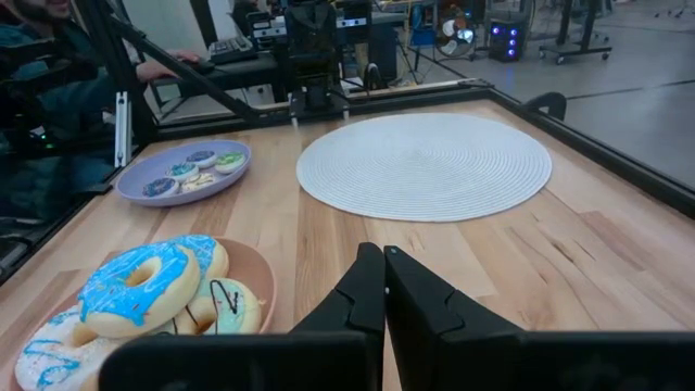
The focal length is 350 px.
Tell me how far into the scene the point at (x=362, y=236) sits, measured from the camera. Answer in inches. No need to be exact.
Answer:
15 in
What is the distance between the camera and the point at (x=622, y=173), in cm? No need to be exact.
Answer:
43 cm
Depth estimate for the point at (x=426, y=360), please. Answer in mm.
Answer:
65 mm
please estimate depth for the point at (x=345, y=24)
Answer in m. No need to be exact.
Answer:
0.55 m
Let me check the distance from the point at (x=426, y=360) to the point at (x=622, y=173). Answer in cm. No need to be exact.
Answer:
49 cm
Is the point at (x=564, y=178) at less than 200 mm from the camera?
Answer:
no
